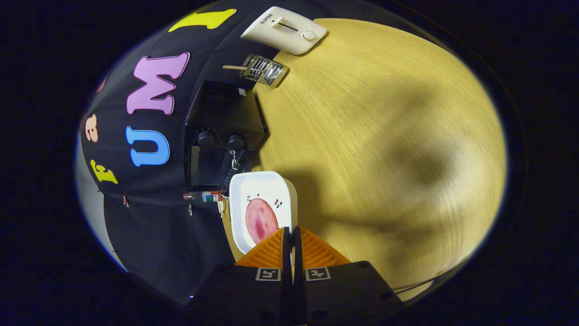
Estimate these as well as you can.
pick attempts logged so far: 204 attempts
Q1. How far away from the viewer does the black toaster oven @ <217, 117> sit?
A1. 25.8 centimetres.

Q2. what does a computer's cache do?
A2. keeps often-used data quickly accessible

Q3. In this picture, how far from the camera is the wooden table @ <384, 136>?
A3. 14.8 centimetres.

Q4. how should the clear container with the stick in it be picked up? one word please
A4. gently

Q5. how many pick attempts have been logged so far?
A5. 204 attempts have been logged so far.

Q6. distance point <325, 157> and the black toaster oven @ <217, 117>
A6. 23.3 centimetres.

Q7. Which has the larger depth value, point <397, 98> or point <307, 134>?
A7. Point <307, 134>.

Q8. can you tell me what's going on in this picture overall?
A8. it's a sideways fisheye view of a light wooden table with a white toaster, a clear glass container, a black appliance with knobs and a white tray on it. colourful letters are stuck on dark fabric behind, and a gripper with orange fingers reaches in near the tray.

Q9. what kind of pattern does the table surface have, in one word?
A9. woodgrain

